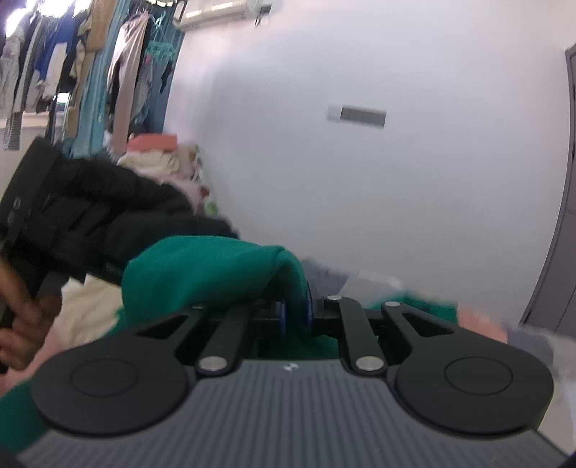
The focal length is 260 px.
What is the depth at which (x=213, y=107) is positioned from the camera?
6.289 ft

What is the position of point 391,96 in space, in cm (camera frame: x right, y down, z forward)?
(58.6, -77.3, 140.4)

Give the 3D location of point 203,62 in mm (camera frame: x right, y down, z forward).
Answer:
(-739, -1381, 1893)

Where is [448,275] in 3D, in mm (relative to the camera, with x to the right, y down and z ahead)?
(960, 298, 1453)

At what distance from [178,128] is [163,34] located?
853 mm

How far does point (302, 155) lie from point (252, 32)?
1.092m

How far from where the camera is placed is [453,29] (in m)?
1.126

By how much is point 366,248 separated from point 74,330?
1.564 m

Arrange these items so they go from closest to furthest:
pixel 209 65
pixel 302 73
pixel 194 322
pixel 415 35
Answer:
1. pixel 194 322
2. pixel 415 35
3. pixel 302 73
4. pixel 209 65

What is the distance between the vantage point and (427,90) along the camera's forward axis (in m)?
1.306

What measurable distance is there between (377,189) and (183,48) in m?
2.103

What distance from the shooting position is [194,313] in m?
0.084

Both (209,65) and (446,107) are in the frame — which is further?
(209,65)

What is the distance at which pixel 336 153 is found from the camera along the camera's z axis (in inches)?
63.50

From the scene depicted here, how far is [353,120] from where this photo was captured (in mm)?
1530

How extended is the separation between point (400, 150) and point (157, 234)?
136.6 centimetres

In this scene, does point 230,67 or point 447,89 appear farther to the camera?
point 230,67

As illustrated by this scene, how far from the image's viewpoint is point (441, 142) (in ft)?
4.407

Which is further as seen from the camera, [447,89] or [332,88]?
[332,88]

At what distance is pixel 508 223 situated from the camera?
49.12 inches

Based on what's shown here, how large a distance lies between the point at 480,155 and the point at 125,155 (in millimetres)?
2304

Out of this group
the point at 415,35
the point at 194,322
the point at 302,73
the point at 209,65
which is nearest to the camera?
the point at 194,322

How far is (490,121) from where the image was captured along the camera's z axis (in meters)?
1.190
